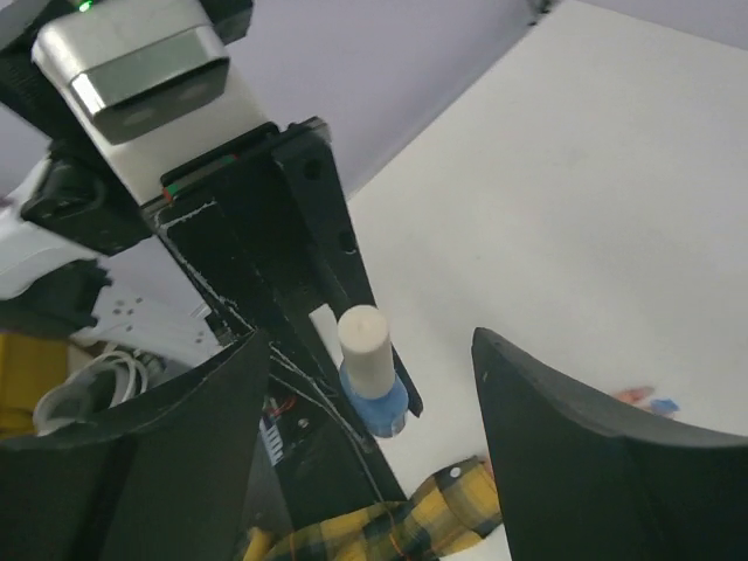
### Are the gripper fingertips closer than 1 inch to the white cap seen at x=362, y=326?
yes

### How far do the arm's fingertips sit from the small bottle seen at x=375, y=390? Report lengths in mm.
23

